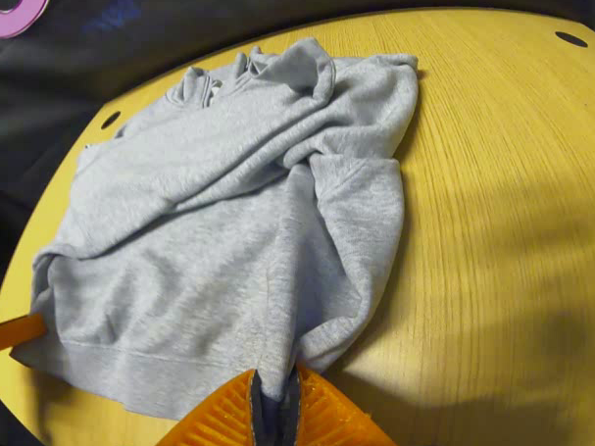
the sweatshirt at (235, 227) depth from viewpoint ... 22cm
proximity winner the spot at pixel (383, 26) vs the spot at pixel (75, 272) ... The spot at pixel (75, 272)
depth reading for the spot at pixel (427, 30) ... 33cm
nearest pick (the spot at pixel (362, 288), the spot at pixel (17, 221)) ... The spot at pixel (362, 288)
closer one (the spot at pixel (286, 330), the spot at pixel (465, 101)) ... The spot at pixel (286, 330)
